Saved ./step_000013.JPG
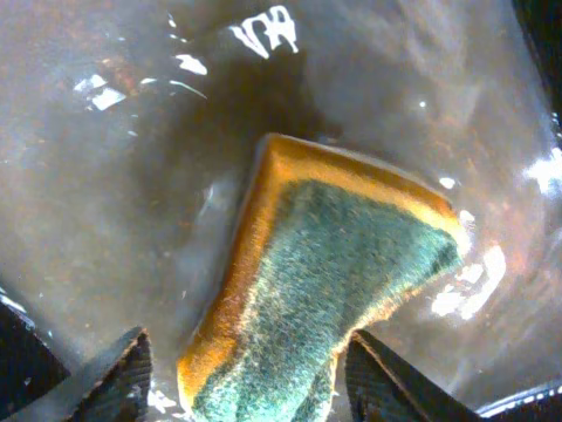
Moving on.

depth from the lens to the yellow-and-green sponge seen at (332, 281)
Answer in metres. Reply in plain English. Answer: The yellow-and-green sponge seen at (332, 281) appears at a camera distance of 0.103 meters.
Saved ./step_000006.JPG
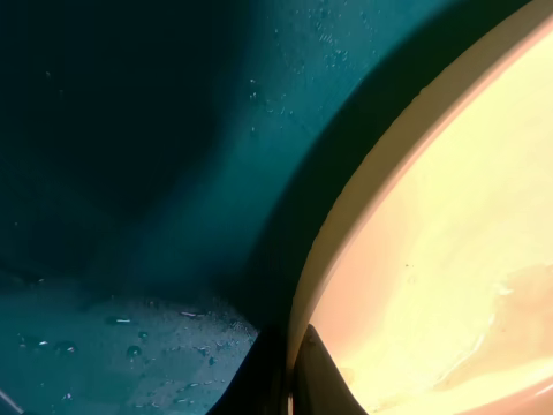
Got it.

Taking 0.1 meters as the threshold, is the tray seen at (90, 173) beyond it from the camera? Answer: Nope
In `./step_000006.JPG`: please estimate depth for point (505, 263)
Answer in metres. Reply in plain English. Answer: The z-distance from the camera to point (505, 263) is 0.110 meters.
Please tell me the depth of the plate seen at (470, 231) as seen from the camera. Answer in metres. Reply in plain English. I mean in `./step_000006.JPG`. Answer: The z-distance from the camera to the plate seen at (470, 231) is 0.099 meters.
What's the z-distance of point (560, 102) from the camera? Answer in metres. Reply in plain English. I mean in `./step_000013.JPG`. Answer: Seen from the camera, point (560, 102) lies at a depth of 0.108 meters.
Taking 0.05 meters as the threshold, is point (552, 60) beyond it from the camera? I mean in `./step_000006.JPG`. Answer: Yep
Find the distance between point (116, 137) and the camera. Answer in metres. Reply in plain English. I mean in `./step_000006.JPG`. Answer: Point (116, 137) lies at roughly 0.065 meters from the camera.
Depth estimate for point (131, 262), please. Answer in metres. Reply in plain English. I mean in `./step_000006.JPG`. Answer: From the lens, point (131, 262) is about 0.078 meters away.
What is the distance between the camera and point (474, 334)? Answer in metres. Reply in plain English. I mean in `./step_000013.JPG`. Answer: From the lens, point (474, 334) is about 0.145 meters away.
